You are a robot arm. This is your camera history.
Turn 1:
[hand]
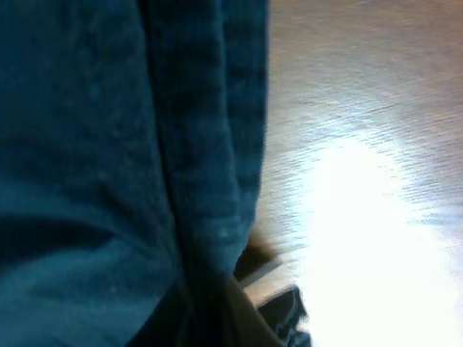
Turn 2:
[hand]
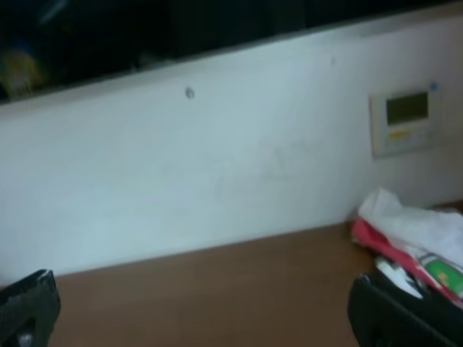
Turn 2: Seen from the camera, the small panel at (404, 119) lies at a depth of 63.4 cm.
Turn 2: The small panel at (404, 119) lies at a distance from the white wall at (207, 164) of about 39.4 cm.
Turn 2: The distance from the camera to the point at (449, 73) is 61.8 cm.
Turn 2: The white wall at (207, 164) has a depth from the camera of 64.4 cm.
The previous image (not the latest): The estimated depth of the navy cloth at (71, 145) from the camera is 15.5 cm.
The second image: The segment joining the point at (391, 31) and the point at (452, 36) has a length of 11.3 cm.
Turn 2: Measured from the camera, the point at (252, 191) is 66.7 cm away.
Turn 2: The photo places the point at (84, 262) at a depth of 68.4 cm.
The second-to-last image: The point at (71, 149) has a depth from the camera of 15.6 cm.
